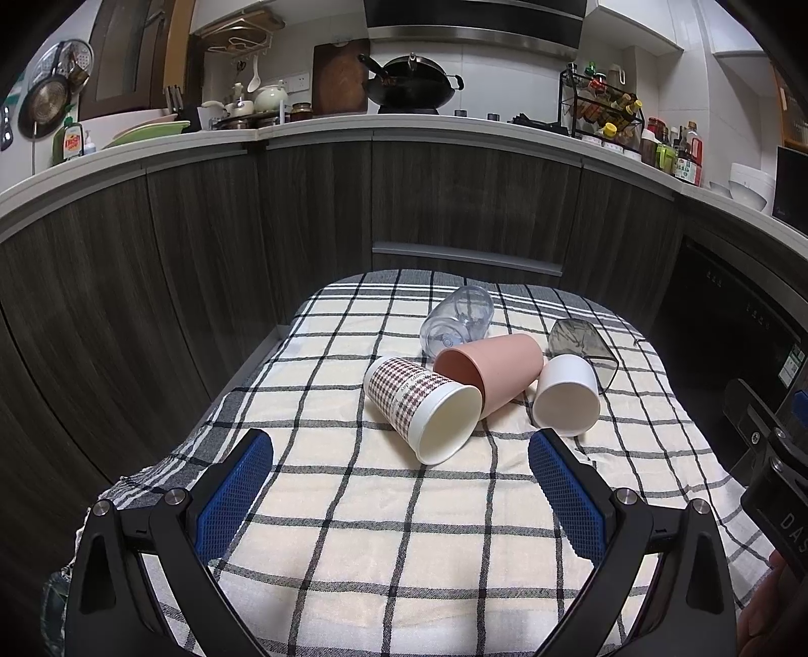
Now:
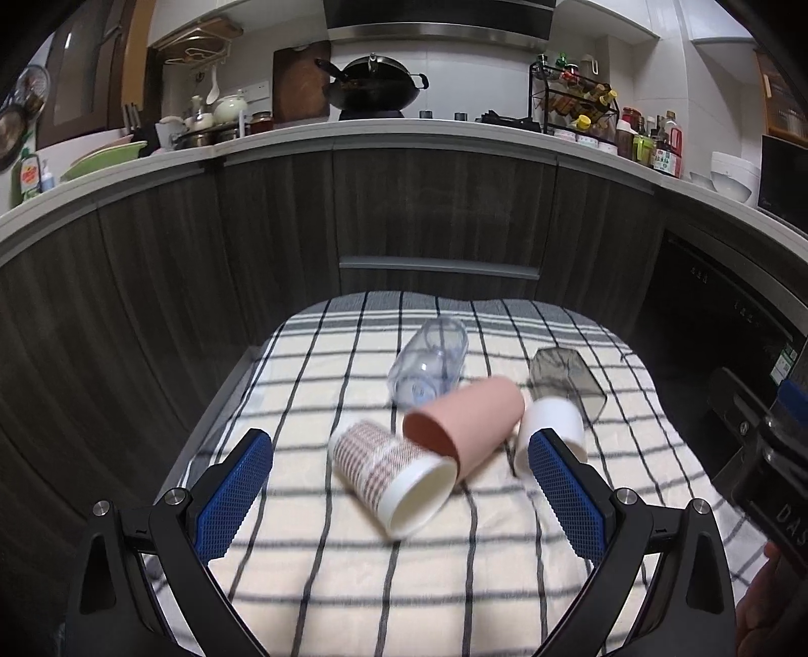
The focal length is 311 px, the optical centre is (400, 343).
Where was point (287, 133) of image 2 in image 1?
[328, 122]
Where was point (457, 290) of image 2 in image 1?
[484, 277]
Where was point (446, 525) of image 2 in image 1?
[468, 461]
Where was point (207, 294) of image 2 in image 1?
[241, 269]
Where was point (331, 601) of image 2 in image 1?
[353, 523]
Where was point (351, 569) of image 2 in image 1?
[375, 494]
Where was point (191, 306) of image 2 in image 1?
[226, 278]
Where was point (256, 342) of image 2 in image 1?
[284, 320]
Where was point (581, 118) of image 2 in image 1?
[608, 125]
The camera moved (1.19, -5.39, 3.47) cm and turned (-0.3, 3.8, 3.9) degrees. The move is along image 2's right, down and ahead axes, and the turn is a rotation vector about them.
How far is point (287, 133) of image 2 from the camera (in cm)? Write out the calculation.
Same point in image 1: (328, 122)
Lens distortion: too large to triangulate
Depth ~ 63.8 cm
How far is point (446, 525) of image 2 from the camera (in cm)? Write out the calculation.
Same point in image 1: (468, 461)
Lens distortion: too large to triangulate
Depth ~ 22.7 cm
